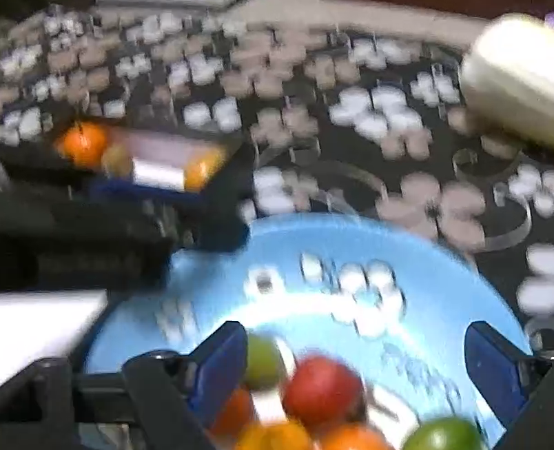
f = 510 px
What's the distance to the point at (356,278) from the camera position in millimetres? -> Around 275 millimetres.
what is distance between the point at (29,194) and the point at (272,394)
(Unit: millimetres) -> Around 151 millimetres.
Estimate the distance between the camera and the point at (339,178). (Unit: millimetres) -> Around 360 millimetres.
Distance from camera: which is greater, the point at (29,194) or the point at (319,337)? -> The point at (319,337).
